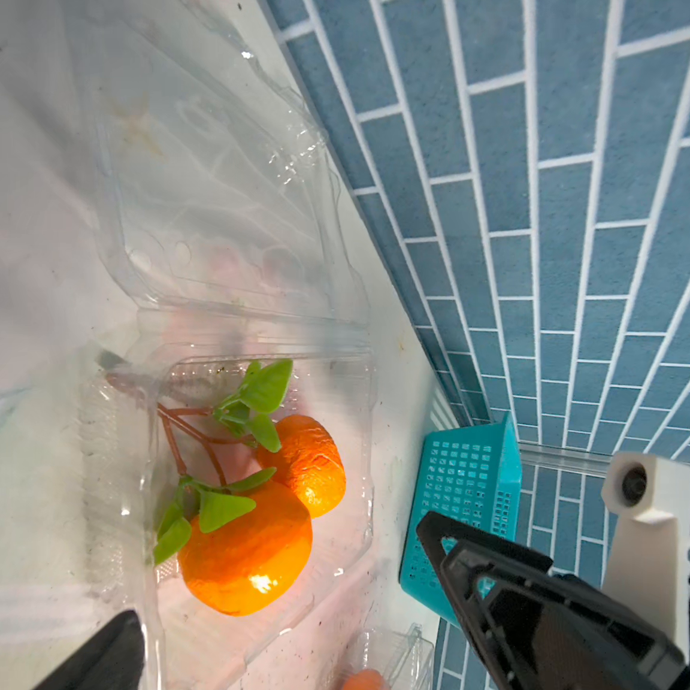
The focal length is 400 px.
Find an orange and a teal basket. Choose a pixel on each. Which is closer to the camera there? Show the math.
Orange: pixel (243, 562), depth ≈ 16.8 cm
Teal basket: pixel (471, 460), depth ≈ 50.3 cm
Compare the depths: 16.8 < 50.3
Closer to the camera: orange
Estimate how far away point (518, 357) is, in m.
0.542
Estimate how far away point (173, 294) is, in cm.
19.2
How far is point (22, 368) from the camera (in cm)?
14.2
